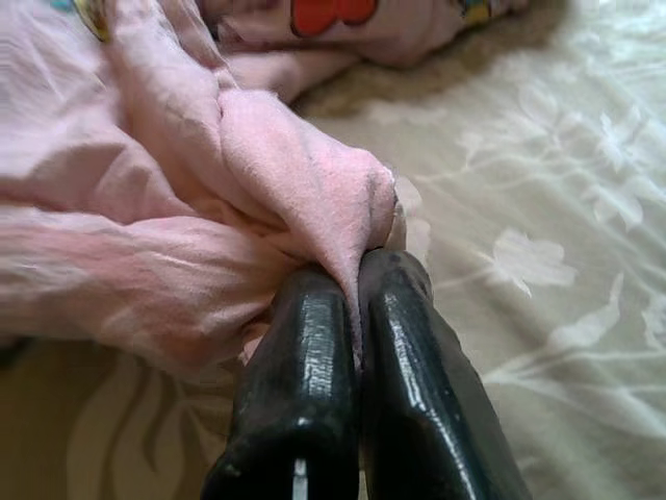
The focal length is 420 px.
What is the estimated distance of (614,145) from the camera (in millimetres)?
299

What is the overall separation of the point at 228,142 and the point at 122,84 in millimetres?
128

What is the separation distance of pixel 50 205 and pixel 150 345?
0.203ft

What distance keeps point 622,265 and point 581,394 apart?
88 mm

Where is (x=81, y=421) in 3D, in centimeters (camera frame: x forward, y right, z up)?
(18.5, -11.0, -7.9)

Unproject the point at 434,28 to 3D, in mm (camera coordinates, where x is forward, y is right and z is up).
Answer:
(353, 90, 184)

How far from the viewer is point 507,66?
1.191 ft

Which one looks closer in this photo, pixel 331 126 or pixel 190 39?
pixel 190 39

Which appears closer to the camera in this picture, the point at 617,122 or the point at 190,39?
the point at 190,39

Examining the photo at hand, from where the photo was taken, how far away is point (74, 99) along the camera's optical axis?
0.20 metres

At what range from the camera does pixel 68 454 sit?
17.8cm

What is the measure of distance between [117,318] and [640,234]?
11.12 inches

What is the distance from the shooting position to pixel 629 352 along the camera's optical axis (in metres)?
0.20

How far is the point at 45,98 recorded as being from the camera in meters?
0.19

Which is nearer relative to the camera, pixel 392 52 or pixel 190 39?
pixel 190 39

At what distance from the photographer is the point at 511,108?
12.85 inches

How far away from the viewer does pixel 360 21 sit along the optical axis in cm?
32.5
